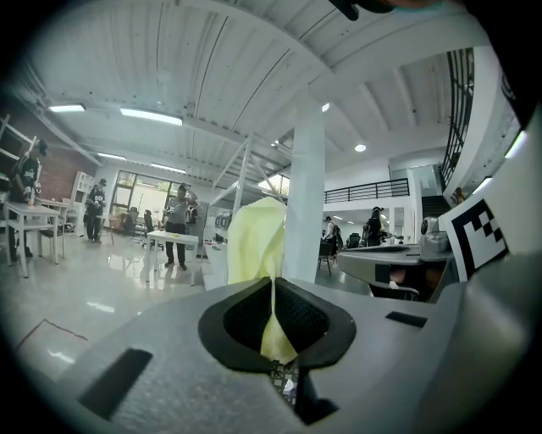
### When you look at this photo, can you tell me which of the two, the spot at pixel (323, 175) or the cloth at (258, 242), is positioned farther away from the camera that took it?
spot at pixel (323, 175)

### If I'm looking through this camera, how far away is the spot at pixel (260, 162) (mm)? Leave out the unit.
1473

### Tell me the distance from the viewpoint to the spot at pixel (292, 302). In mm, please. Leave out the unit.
80

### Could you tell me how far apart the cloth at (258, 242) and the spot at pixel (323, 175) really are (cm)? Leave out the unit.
122.7

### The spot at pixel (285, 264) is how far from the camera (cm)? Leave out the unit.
102.2

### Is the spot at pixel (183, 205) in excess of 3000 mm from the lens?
no

